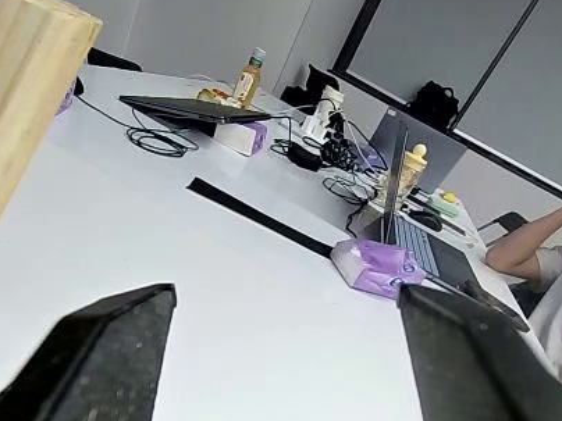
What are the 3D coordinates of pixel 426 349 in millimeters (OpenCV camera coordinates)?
(29, 28, 81)

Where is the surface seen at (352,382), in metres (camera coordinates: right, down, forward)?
(0.072, 0.173, 0.403)

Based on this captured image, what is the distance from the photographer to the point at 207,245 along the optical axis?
0.53m

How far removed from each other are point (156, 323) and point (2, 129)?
9.1 cm

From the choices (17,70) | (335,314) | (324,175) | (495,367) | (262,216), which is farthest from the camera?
(324,175)

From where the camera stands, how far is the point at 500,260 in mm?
1034

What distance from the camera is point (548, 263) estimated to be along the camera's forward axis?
3.310 ft

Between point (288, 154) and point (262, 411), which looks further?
point (288, 154)

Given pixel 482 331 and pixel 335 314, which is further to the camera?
pixel 335 314

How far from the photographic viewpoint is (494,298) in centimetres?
84.4

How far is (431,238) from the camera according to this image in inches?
39.50

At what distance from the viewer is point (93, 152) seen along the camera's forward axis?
621 mm

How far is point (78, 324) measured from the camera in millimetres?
70

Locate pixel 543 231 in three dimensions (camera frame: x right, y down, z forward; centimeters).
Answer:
(65.0, 5.1, 102.4)

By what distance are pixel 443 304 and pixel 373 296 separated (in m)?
0.55

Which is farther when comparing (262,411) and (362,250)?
(362,250)

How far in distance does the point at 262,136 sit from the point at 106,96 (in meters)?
0.32

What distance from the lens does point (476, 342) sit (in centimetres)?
6.5

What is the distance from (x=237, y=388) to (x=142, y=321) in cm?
28.2

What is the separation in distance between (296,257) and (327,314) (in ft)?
0.41

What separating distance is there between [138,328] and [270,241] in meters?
0.54

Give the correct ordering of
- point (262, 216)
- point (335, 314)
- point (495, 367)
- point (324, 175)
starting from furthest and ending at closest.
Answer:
point (324, 175), point (262, 216), point (335, 314), point (495, 367)

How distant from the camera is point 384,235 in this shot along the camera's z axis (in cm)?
86.8
